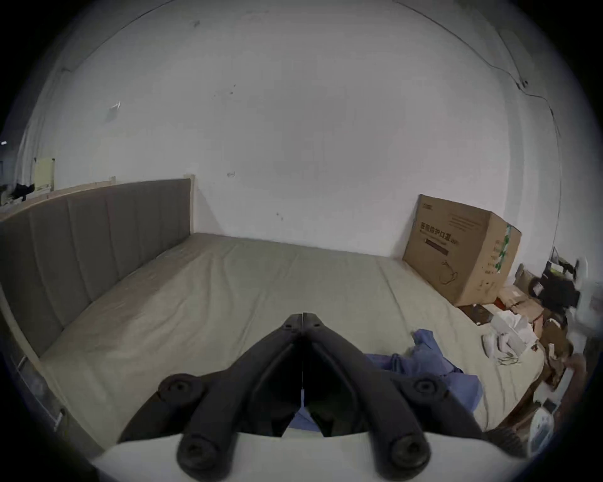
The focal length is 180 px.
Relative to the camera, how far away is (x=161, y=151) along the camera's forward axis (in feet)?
2.830

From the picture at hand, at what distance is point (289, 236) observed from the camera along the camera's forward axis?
3.679 feet

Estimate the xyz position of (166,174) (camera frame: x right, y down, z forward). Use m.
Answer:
(-0.911, -0.452, 0.924)

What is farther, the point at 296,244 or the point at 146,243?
the point at 296,244

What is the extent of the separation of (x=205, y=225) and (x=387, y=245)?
1254 mm

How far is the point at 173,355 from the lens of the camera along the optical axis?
285mm

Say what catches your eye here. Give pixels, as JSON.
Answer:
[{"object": "padded headboard", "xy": [95, 227]}]

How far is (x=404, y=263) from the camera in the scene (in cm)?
112.4

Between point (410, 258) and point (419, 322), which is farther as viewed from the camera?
point (410, 258)

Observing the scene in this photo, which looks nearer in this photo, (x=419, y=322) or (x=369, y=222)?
(x=419, y=322)

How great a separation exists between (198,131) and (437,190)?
170.7 centimetres

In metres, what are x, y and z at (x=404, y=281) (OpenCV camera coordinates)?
(0.554, 0.212, 0.844)

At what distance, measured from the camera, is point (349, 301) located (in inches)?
24.67

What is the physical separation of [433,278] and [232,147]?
55.84 inches

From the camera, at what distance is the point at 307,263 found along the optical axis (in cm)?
89.3

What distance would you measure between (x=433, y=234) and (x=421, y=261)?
0.191 m

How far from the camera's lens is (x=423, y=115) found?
0.867 meters

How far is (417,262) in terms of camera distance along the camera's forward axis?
3.369 ft
